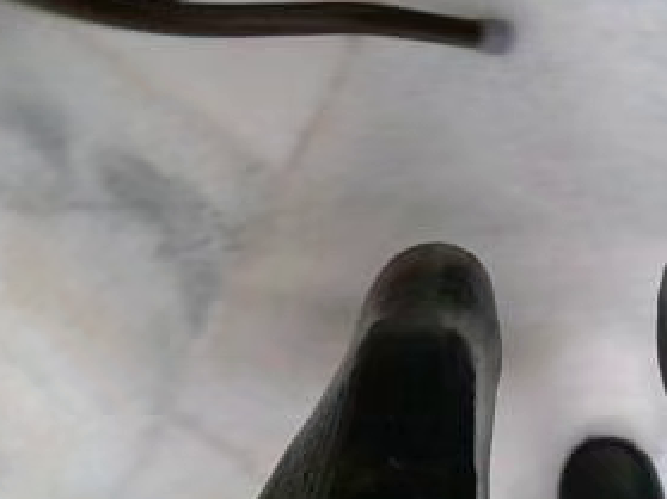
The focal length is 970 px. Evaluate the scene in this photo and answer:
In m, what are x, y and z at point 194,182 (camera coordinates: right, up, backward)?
(-0.100, 0.050, -0.737)

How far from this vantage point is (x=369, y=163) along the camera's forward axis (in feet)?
2.326

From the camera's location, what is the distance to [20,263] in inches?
29.93

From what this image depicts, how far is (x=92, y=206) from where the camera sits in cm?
75.3

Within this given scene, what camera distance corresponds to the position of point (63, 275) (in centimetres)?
75.1

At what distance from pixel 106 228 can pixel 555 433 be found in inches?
14.21

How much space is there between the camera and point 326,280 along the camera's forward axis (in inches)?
27.76

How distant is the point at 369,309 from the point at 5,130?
2.458 feet

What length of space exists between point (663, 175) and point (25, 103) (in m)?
0.486

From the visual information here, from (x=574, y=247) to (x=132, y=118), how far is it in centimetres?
34.6

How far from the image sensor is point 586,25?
2.252 feet

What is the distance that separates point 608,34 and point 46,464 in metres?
0.511

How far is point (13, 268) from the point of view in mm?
761

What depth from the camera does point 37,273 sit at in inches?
29.76

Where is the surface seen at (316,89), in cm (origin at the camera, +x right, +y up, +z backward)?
(-1.1, 11.9, -72.6)

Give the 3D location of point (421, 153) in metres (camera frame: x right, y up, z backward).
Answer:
(0.065, 0.070, -0.701)

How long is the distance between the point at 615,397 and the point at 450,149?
21.2 cm

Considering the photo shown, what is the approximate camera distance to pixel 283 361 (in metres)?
0.705
